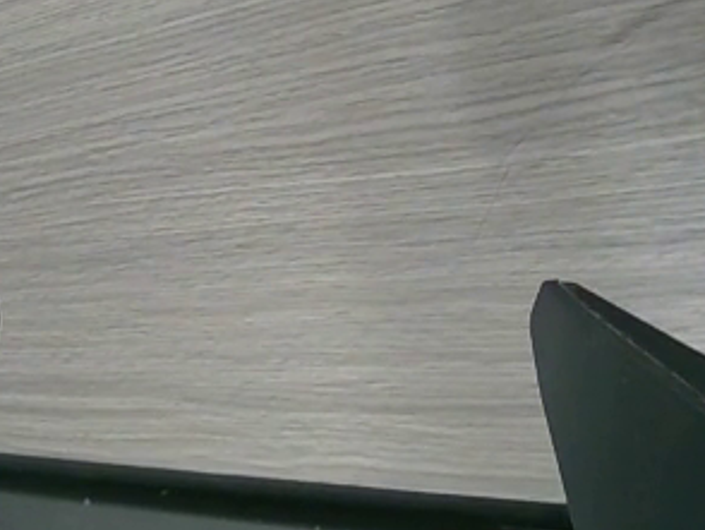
What's the z-distance of the spot at pixel (x=459, y=145) from the camera, in inches? Use a full sentence.
The camera sees the spot at pixel (x=459, y=145) at a depth of 11.5 inches.

Between the spot at pixel (x=32, y=116) and the spot at pixel (x=605, y=243), which is further from where the shot was taken? Use a full sentence.
In this photo, of the spot at pixel (x=605, y=243) and the spot at pixel (x=32, y=116), the more distant one is the spot at pixel (x=32, y=116).

What distance is the spot at pixel (x=240, y=368) from the camera at, in inches? Use a full sentence.
Measured from the camera, the spot at pixel (x=240, y=368) is 14.3 inches away.

How far do you reckon the spot at pixel (x=116, y=480) is from the spot at pixel (x=240, y=368), in inches? Use a full sentence.
The straight-line distance between the spot at pixel (x=116, y=480) and the spot at pixel (x=240, y=368) is 4.0 inches.

Of the spot at pixel (x=116, y=480) and the spot at pixel (x=394, y=279), which has the smaller depth? Use a full sentence.
Of the spot at pixel (x=116, y=480) and the spot at pixel (x=394, y=279), nearest the camera position is the spot at pixel (x=394, y=279).

